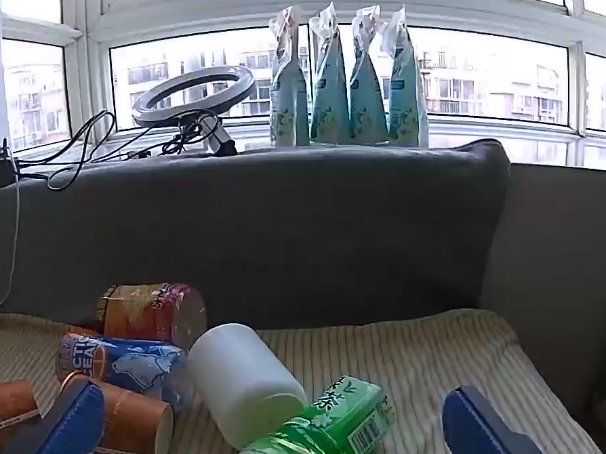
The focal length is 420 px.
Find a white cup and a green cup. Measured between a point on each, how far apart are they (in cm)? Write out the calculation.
White cup: at (248, 383), depth ≈ 28.3 cm
Green cup: at (309, 451), depth ≈ 22.7 cm
Gap in the image plane ≈ 4.7 cm
Depth gap = 28.3 − 22.7 = 5.6 cm
Distance = √(gap in the image plane² + depth gap²) = √(4.7² + 5.6²) = 7.3 cm
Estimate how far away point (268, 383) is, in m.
0.282
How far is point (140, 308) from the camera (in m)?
0.385
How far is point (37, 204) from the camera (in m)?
0.470
